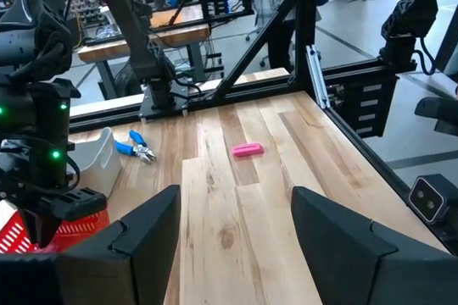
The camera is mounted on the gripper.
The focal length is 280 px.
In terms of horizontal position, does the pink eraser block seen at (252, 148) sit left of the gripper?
No
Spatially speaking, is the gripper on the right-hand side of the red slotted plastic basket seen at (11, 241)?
Yes
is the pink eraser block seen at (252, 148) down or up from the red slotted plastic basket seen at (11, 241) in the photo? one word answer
Up
